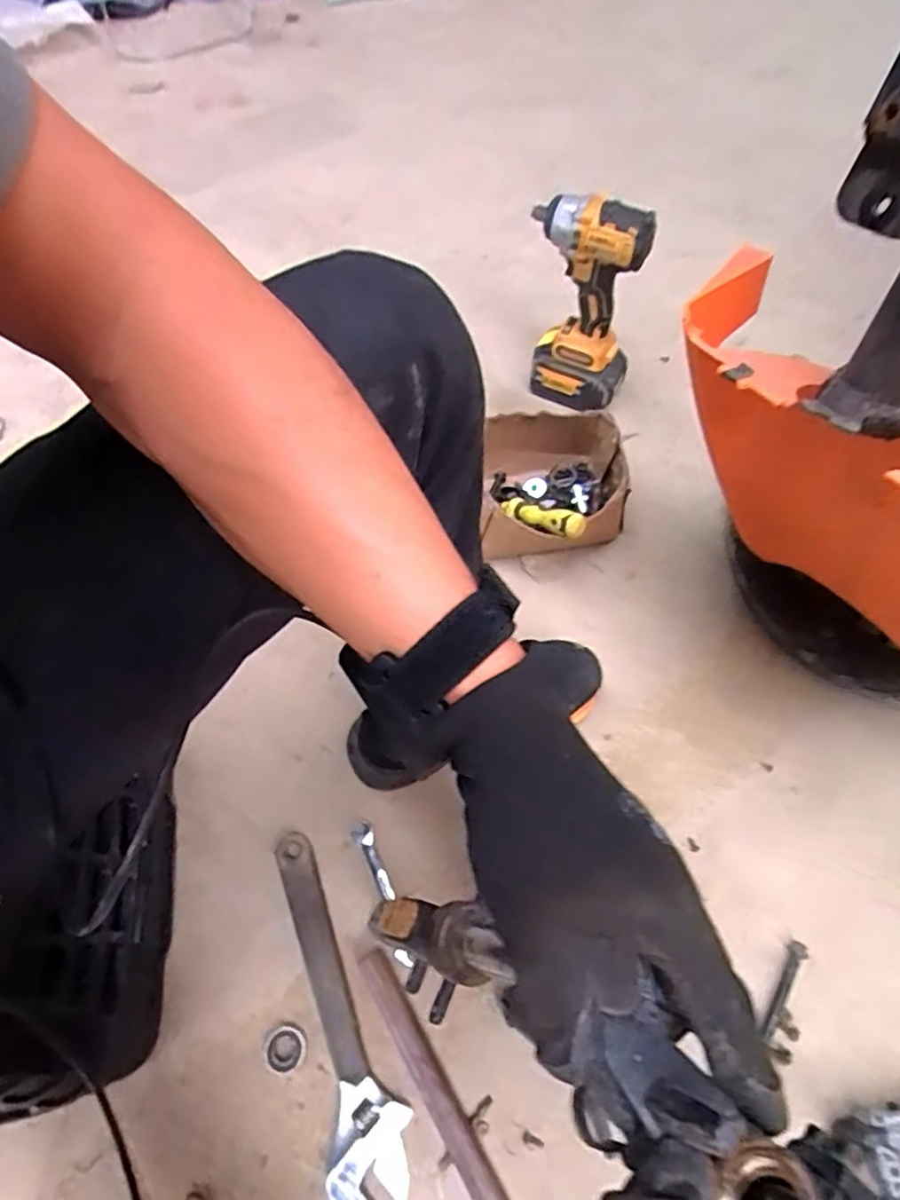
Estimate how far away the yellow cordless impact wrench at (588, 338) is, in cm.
84.4
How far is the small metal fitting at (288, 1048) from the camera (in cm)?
56.1
